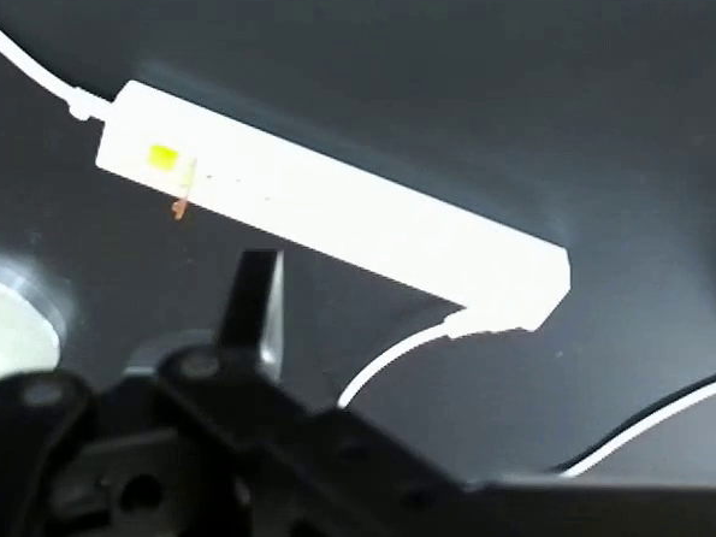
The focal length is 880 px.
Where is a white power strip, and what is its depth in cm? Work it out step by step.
Pixel: (231, 170)
Edge pixels: (106, 127), (557, 303)
Size in pixels = √((557 - 106)² + (303 - 127)²) = 484 px
True size ≈ 32.6 cm
Depth = focal length · true size / size in pixels = 880 · 32.6 / 484 = 59.3 cm
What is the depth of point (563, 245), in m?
0.622
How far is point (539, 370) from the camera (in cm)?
70.8
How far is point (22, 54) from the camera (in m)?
0.574
